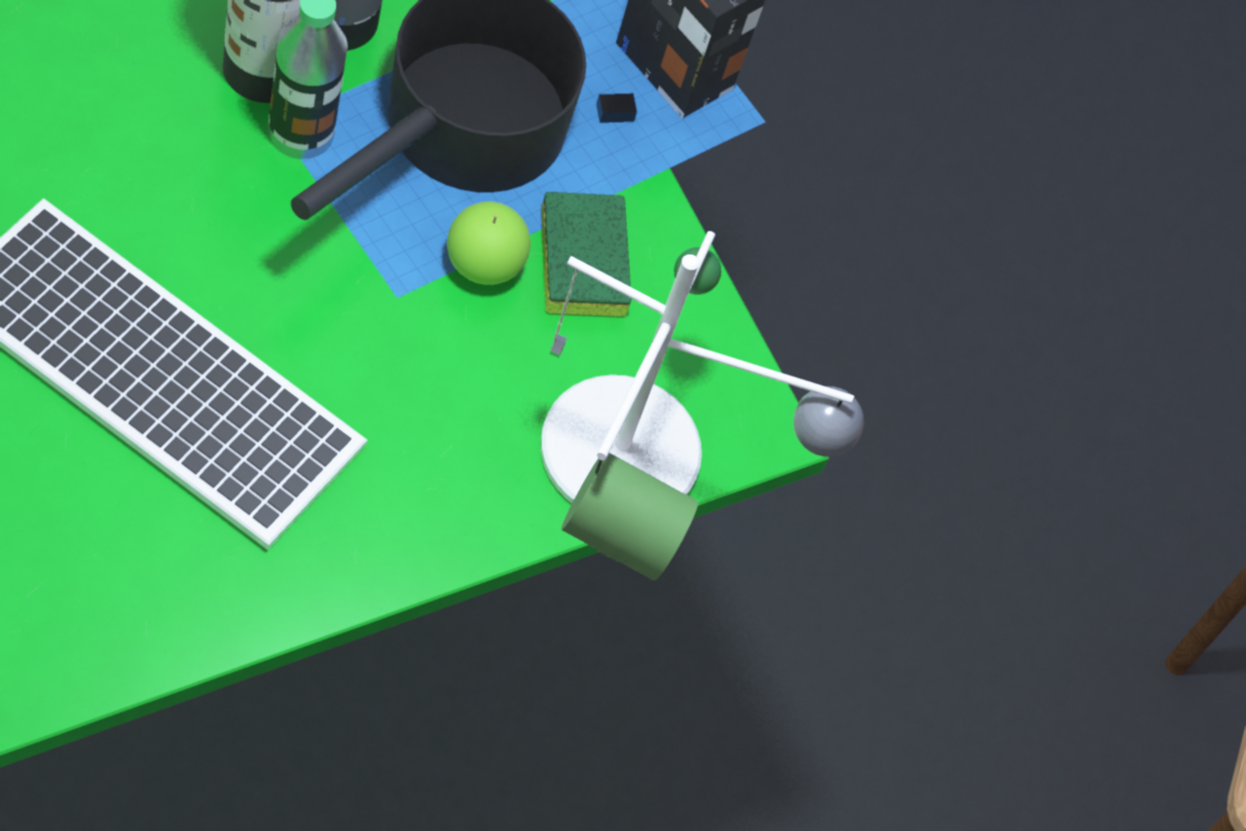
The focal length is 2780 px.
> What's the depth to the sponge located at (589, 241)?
2.46 m
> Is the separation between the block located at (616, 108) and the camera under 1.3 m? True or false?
false
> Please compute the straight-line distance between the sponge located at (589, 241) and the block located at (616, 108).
0.16 m
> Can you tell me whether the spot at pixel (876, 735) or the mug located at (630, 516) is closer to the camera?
the mug located at (630, 516)
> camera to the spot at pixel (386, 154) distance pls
2.37 m
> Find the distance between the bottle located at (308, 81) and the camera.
2.38 m
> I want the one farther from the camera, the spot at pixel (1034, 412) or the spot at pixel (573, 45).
the spot at pixel (1034, 412)
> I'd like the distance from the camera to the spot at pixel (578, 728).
3.08 m
